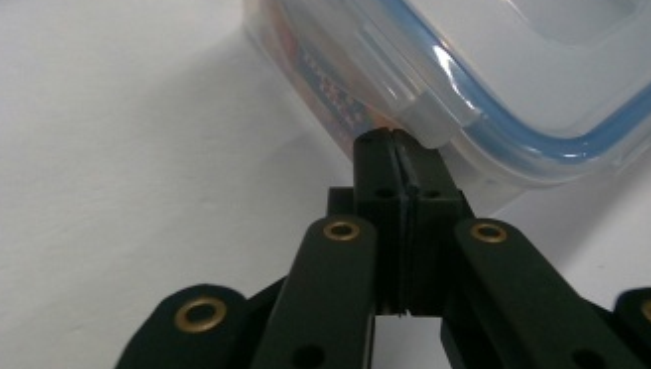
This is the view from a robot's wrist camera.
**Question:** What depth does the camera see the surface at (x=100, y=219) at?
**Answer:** 4.9 inches

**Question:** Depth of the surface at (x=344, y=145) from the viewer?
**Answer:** 5.6 inches

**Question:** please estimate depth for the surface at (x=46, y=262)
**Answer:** 4.7 inches

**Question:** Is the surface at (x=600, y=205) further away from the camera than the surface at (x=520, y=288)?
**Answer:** yes

